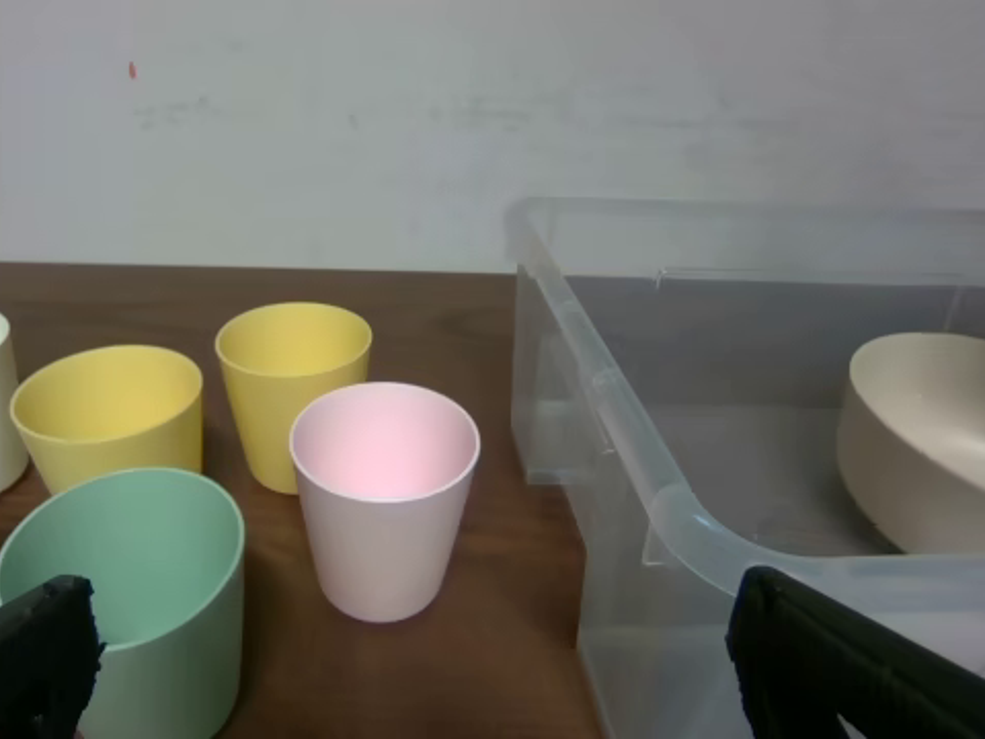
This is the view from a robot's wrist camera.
The beige bowl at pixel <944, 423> sits 42 centimetres from the gripper's fingertips.
Straight-line range from the fingertips to the mint cup at pixel <142, 532>: 19 centimetres.
In camera coordinates, the pink cup at pixel <384, 434> has a depth of 30 centimetres.
